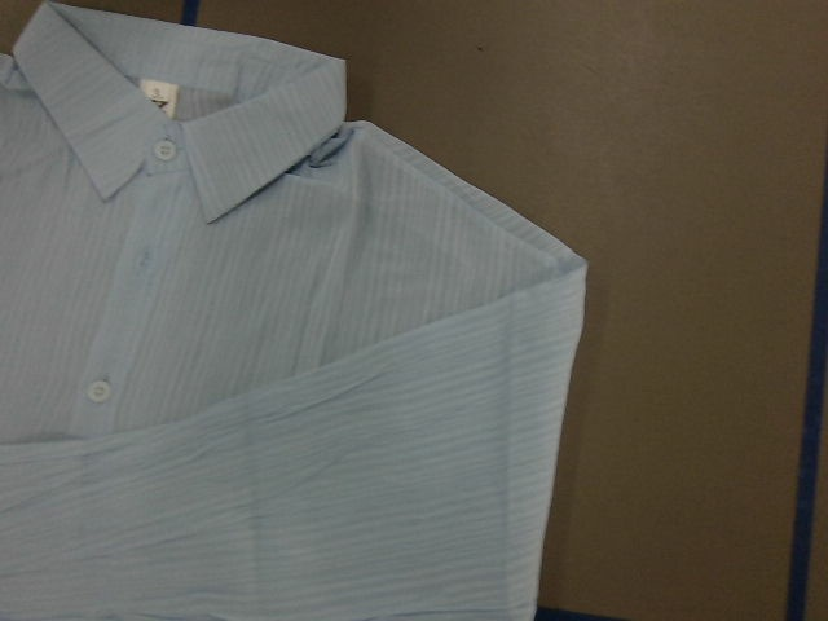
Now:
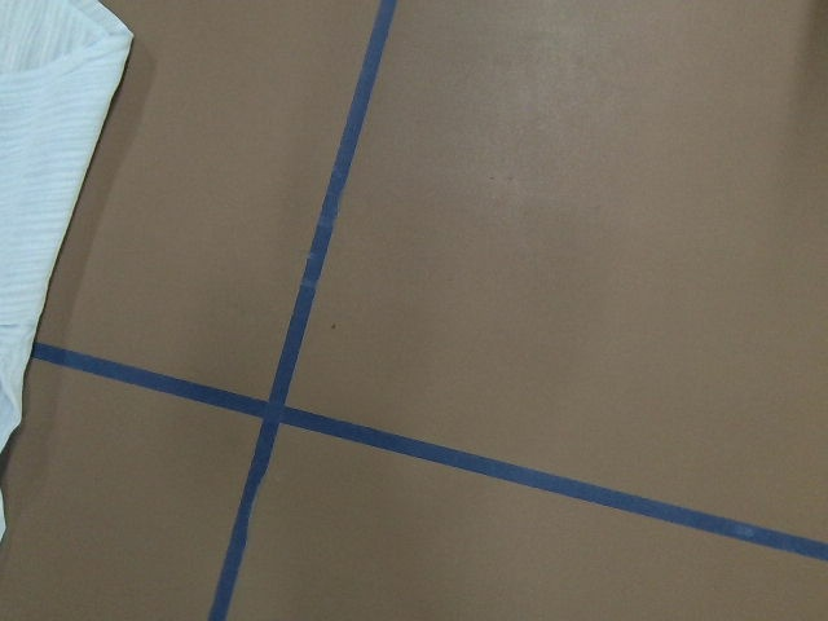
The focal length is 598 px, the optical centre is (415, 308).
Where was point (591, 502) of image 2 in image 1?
out of view
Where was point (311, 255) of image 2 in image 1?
[796, 473]
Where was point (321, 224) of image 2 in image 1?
[801, 438]
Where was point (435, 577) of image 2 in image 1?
out of view
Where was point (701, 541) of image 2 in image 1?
out of view
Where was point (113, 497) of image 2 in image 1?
out of view
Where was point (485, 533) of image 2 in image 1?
out of view
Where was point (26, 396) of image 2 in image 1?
out of view
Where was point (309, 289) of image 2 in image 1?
[802, 511]
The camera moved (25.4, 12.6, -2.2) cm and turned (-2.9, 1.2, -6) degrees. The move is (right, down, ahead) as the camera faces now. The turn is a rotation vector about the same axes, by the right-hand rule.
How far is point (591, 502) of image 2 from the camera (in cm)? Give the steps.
Same point in image 1: out of view, so can't triangulate
Depth by eye ≈ 34.2 cm
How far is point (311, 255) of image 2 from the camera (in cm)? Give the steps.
Same point in image 1: (796, 473)
Lens distortion: small
Corrected for the turn = (796, 473) rotated by (2.9, -1.2, 6) degrees = (756, 476)
Shift in x = 756 − 311 = 445 px
Pixels from centre = 756 − 415 = 341 px
Depth = (focal length × move right − pixels from centre × move ahead) ÷ shift = (598 × 25.4 − 341 × (-2.2)) ÷ 445 = (15189.2 − (-750.2)) ÷ 445 = 15939.4 ÷ 445 = 35.8 cm
